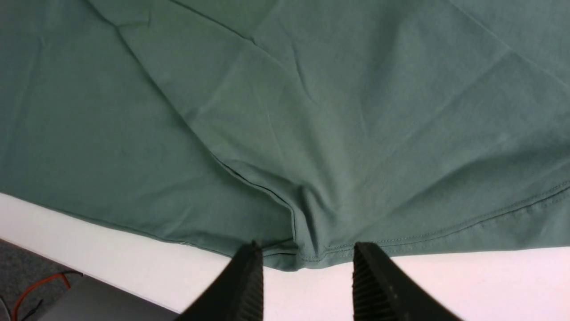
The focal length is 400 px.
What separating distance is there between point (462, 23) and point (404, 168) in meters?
0.110

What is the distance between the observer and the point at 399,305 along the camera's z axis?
8.0 cm

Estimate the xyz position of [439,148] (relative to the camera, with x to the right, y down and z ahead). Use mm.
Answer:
(101, -13, 280)

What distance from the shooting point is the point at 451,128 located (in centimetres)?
28.1

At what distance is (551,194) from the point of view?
0.258 m

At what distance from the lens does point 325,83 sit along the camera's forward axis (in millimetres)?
291

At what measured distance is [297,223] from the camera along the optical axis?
271 mm

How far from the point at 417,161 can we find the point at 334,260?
0.090 meters

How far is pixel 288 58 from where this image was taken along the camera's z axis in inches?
11.56

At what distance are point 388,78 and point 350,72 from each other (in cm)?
2.7

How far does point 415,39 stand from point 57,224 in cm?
29.5

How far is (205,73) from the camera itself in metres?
0.296

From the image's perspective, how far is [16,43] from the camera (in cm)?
31.1

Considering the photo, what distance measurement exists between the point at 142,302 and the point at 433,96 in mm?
260

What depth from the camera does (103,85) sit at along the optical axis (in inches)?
11.91

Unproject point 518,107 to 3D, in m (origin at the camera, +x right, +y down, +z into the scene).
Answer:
(0.153, -0.041, 0.277)

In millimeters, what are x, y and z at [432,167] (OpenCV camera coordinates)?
(96, 0, 280)
